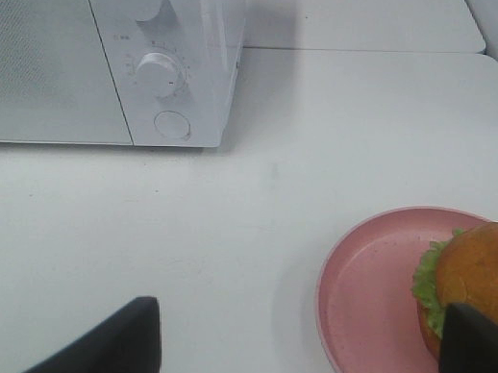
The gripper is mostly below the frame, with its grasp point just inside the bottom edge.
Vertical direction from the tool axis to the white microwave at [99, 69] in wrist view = up
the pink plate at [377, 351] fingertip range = 266 millimetres
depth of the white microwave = 440 millimetres
